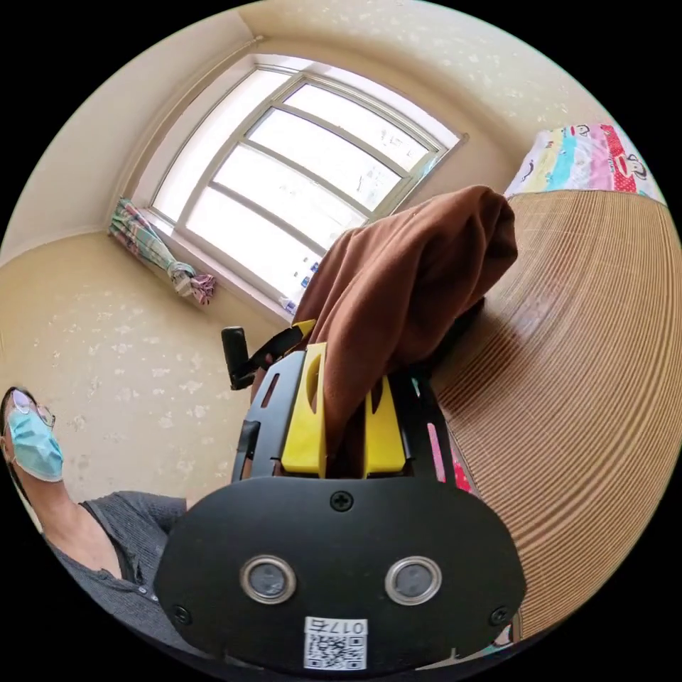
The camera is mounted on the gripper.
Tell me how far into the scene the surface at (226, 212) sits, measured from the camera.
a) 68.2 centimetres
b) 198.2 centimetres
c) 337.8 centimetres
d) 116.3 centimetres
d)
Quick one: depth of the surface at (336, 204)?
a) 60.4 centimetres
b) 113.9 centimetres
b)
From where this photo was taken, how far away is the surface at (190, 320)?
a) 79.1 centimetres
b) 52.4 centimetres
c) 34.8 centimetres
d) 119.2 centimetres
d)
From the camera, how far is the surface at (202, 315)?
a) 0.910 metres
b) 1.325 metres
b)
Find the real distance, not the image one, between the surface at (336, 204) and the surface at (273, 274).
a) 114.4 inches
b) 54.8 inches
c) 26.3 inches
c)
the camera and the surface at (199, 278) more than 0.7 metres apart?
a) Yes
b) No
a)
